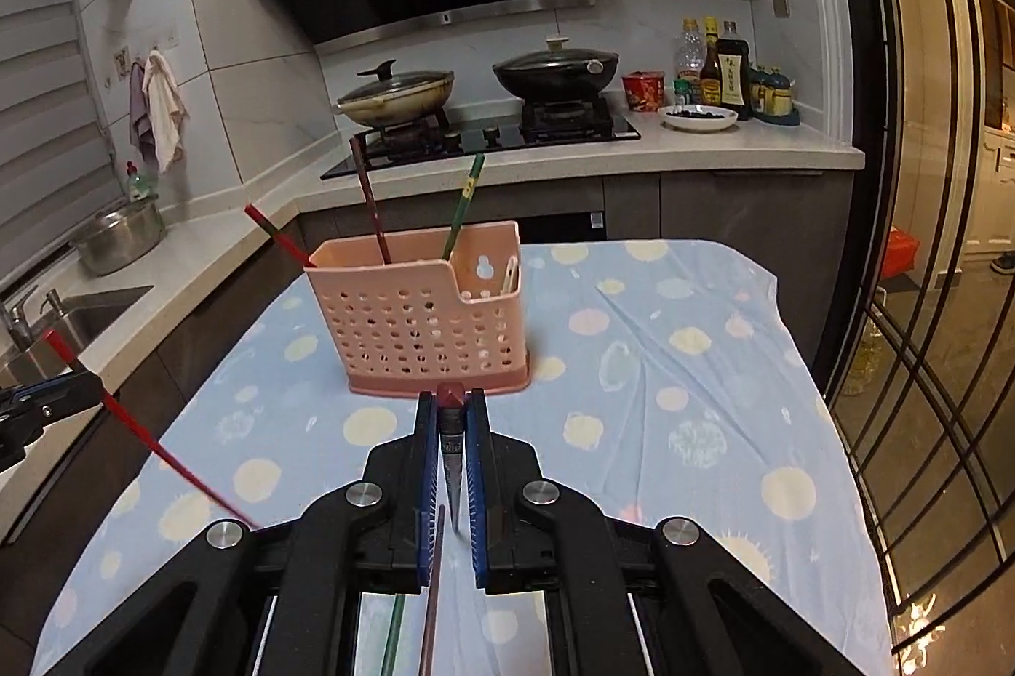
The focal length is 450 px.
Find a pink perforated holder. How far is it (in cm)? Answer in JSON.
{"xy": [422, 309], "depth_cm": 37.9}
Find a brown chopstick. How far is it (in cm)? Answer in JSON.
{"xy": [429, 643], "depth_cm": 22.5}
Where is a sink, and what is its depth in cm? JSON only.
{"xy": [80, 316], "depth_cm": 75.6}
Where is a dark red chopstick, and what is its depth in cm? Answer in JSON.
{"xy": [451, 432], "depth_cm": 11.5}
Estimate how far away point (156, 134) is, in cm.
88.3
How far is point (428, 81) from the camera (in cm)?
105.2
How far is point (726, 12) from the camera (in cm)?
101.7
